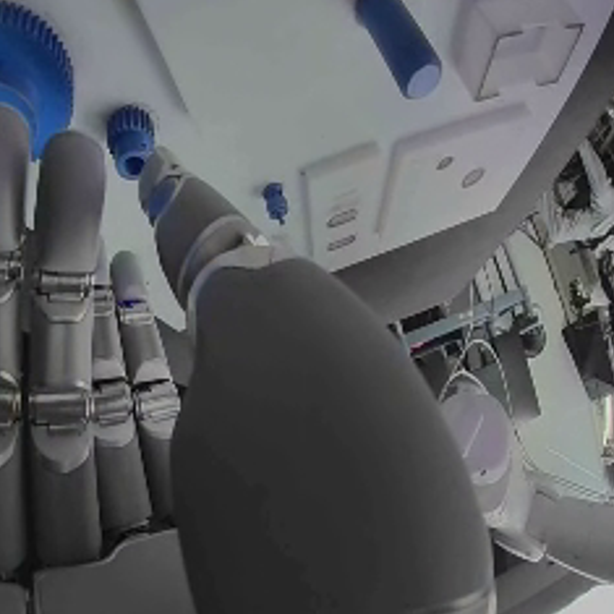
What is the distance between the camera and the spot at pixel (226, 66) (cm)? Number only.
12.1

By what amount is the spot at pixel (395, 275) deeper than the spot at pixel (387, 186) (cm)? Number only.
22.0

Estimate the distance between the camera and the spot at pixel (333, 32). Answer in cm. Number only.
12.5

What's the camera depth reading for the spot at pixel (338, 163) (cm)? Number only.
21.3

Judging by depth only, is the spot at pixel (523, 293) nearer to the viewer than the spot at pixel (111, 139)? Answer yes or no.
No

